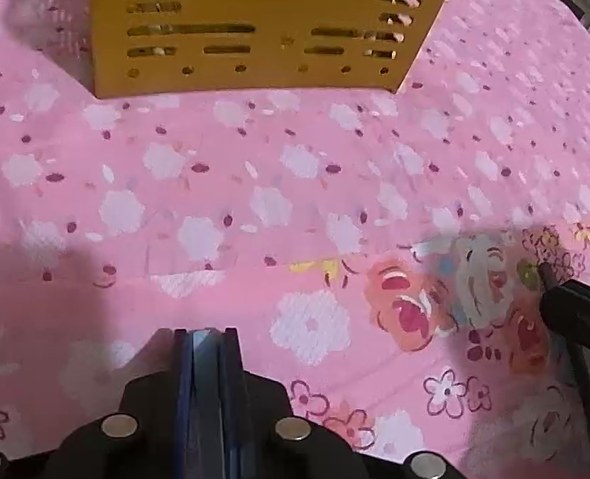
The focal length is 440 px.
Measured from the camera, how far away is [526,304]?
0.18 meters

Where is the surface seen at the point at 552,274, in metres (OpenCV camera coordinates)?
(0.128, 0.017, 0.188)

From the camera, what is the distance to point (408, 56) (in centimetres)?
20.0

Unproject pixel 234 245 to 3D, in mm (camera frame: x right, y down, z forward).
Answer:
(-20, 2, 146)

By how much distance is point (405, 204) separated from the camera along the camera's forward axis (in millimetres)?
178

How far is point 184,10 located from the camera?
14.0 cm

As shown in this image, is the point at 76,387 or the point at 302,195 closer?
the point at 76,387

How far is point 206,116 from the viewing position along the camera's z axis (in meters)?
0.17

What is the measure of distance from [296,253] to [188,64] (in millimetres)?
87

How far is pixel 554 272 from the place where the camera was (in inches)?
7.52

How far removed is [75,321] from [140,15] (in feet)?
0.36

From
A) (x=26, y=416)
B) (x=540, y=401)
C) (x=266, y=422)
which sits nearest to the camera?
(x=266, y=422)

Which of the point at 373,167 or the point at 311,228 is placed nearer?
the point at 311,228

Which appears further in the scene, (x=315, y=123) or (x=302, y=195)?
(x=315, y=123)

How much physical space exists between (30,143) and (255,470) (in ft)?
0.46

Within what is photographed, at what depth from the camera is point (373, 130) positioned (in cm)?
19.4

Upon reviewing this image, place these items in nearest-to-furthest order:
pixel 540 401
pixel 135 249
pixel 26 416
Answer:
pixel 26 416
pixel 135 249
pixel 540 401

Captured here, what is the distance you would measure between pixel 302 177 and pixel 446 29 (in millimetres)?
195

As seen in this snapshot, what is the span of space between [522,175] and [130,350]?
8.28 inches

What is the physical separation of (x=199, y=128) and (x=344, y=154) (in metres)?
0.06

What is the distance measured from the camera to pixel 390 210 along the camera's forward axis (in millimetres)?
174

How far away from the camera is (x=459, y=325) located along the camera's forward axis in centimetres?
15.9

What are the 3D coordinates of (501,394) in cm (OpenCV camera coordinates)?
(8.3, 5.9, 15.1)
